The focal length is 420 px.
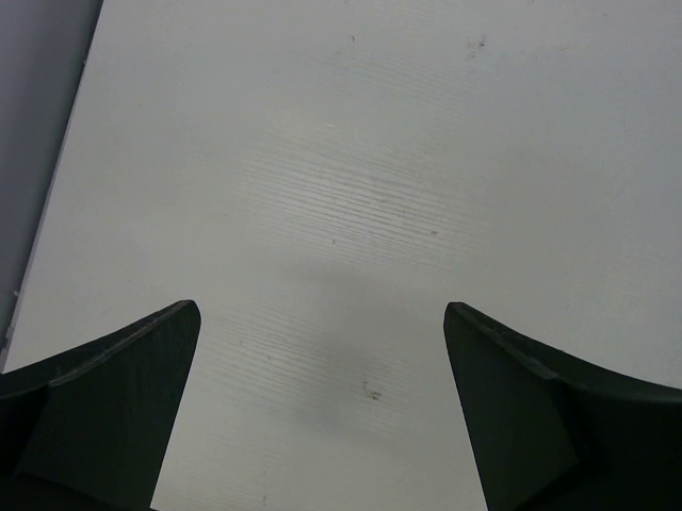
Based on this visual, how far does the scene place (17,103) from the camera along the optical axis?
31.9cm

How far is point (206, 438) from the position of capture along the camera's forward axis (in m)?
0.318

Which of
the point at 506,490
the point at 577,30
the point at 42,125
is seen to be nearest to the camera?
the point at 506,490

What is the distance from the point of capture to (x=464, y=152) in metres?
0.306

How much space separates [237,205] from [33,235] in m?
0.168

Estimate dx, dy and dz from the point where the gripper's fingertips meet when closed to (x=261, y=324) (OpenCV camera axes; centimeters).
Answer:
(-5.1, 3.0, 16.5)

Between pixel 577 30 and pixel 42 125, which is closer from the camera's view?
pixel 577 30

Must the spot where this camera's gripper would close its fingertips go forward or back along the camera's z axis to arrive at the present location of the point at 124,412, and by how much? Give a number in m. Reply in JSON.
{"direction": "back", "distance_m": 0.051}

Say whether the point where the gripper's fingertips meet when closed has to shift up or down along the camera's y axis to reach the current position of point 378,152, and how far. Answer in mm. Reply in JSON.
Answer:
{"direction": "up", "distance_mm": 98}

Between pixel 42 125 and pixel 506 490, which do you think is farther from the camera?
pixel 42 125

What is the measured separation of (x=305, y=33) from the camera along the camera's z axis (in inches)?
12.18

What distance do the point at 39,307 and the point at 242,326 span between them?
162mm

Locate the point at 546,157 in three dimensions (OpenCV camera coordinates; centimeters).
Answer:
(15.4, -7.7, 30.3)

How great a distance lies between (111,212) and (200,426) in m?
0.179

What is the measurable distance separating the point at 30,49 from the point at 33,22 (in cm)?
2.0

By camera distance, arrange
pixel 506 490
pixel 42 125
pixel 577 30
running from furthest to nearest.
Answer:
pixel 42 125
pixel 577 30
pixel 506 490

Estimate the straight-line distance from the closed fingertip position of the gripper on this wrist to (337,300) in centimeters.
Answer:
16.3

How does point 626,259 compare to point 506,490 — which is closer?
point 506,490

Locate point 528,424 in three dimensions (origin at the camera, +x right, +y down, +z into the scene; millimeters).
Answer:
(40, 34, 87)

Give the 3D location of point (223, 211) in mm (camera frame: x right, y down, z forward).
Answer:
(-85, -38, 314)

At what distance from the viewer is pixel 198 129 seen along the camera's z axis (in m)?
0.314

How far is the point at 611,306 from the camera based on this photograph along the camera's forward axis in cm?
30.3

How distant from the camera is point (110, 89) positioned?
31.7 centimetres

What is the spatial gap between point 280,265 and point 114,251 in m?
0.130

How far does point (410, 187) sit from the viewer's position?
308 millimetres

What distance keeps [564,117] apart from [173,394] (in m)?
0.315

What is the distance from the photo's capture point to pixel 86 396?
0.273 ft
